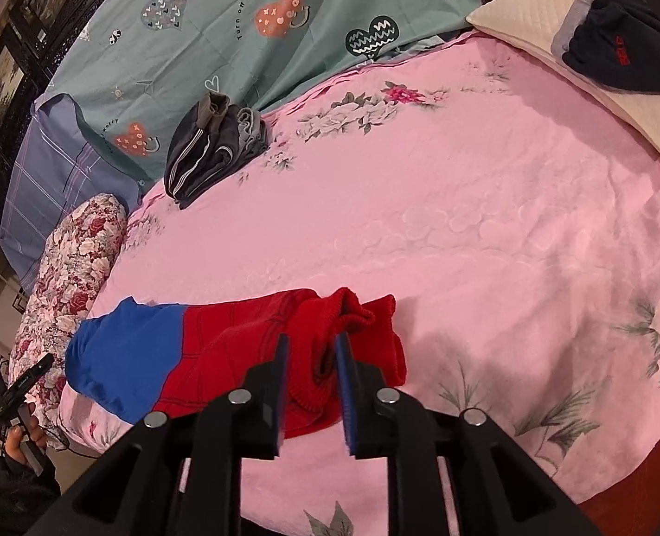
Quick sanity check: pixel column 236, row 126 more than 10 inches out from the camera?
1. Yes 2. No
1
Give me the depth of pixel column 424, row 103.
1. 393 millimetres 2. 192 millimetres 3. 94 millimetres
1
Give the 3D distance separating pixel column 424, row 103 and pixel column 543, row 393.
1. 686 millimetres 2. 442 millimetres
2
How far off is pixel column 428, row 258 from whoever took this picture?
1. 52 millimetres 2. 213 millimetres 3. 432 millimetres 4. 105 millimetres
2
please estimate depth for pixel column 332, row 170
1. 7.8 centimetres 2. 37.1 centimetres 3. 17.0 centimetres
2
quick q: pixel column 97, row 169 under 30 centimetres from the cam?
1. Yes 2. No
2
